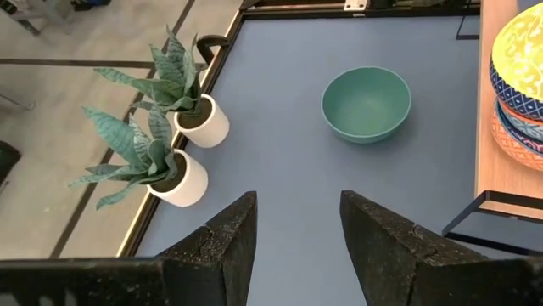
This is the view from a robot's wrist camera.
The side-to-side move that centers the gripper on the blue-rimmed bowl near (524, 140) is 22.1 centimetres to the right.
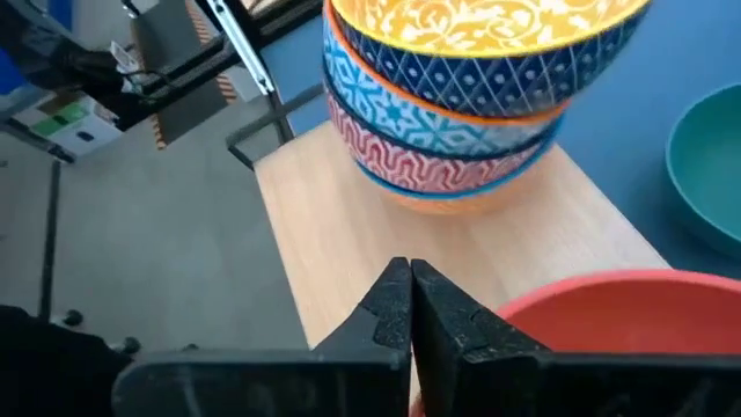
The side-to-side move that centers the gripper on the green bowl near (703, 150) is 26.9 centimetres to the right.
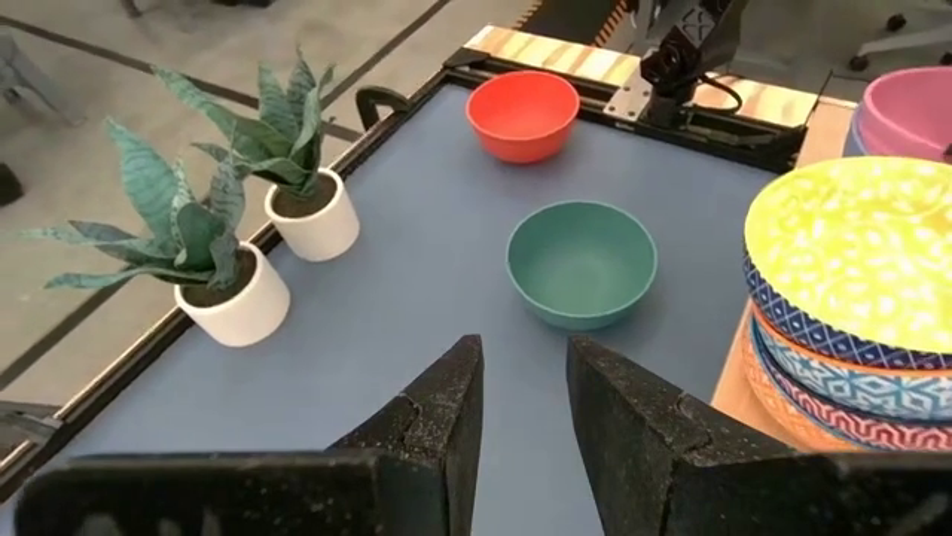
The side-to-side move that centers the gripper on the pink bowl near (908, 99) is 30.4 centimetres to the right.
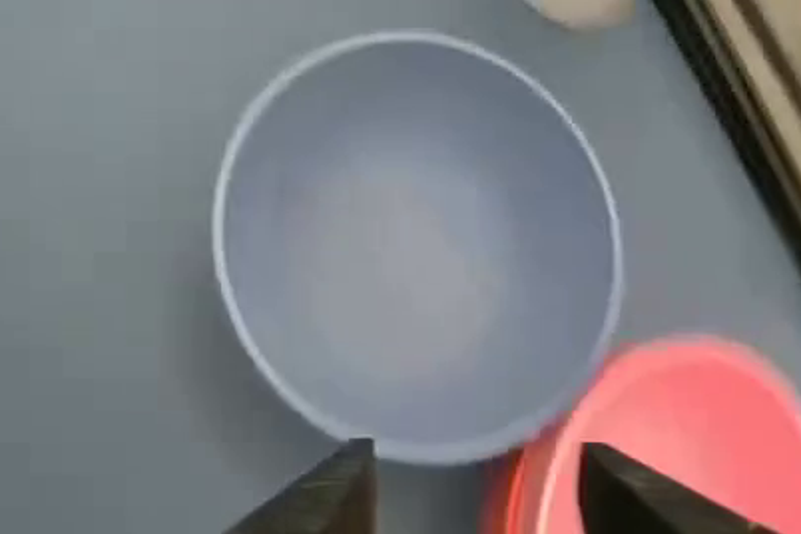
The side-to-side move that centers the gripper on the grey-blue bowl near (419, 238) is 1.1 centimetres to the left.
